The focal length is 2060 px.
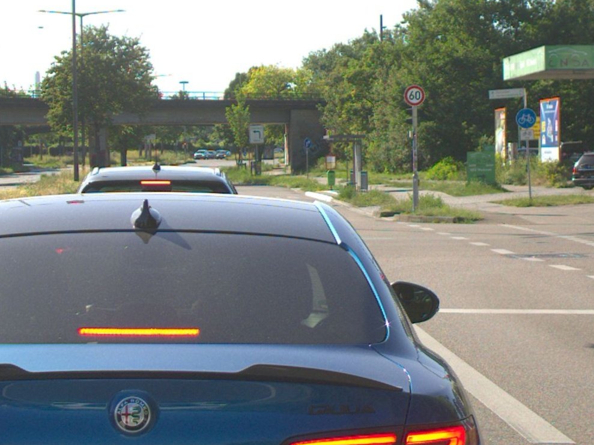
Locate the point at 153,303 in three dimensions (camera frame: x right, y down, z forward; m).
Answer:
(-0.34, 0.19, 4.82)

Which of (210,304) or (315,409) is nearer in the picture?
(315,409)

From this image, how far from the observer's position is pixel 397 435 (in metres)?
4.68

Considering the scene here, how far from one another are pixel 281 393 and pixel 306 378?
0.49 feet

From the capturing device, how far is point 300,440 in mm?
4593

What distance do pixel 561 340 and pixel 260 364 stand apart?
1344cm

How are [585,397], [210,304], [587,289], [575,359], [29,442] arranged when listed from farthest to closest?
[587,289]
[575,359]
[585,397]
[210,304]
[29,442]

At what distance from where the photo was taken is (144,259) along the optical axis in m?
4.64

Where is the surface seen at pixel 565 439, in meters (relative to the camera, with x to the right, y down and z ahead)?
(1.48, 1.19, 11.42)

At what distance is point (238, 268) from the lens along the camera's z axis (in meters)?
5.25

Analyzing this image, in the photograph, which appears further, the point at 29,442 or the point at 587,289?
the point at 587,289

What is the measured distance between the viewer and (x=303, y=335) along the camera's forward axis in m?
5.07

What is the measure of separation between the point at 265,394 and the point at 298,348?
0.32 m

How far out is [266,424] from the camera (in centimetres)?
460

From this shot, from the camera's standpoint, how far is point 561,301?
2265 centimetres

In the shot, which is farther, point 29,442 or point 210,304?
point 210,304

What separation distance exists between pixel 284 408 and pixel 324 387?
0.25 m

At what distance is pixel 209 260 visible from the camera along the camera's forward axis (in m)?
5.13

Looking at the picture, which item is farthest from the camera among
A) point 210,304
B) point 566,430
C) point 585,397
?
point 585,397

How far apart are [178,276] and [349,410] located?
2.71ft

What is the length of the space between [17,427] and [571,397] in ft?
31.0

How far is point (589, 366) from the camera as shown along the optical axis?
1594 cm

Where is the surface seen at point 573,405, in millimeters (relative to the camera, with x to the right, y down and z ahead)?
(1771, 1166, 13285)
